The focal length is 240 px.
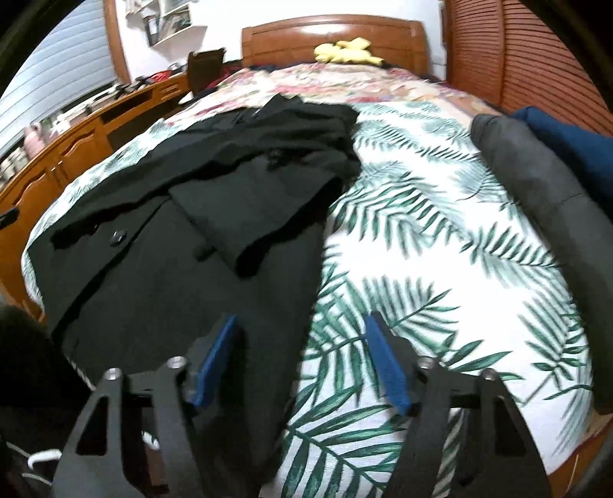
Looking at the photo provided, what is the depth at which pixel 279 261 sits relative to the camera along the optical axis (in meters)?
0.150

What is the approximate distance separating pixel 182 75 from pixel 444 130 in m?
1.896

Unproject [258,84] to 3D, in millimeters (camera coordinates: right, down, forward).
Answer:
(-225, -915, 986)

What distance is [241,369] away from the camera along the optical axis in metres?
0.107

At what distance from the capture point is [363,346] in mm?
113

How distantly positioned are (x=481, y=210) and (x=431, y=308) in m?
0.133

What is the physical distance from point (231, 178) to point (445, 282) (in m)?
0.216

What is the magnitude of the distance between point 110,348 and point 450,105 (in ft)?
2.314

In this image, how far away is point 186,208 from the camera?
0.637ft

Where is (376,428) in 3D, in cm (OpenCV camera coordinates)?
(3.4, 7.7, 8.2)

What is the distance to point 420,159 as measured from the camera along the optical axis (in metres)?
0.261

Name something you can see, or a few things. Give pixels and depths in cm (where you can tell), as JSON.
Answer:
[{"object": "coat", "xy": [192, 230], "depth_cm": 18.0}, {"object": "duvet", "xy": [422, 230], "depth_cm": 17.5}, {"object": "dark blue garment", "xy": [567, 142]}]

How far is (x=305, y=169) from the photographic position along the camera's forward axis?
18.6cm

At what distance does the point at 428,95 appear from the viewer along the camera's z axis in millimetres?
472

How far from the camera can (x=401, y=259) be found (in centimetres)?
15.7

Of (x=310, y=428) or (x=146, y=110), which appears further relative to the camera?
(x=146, y=110)

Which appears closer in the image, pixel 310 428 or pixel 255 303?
pixel 310 428

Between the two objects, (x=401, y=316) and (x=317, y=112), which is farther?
(x=317, y=112)
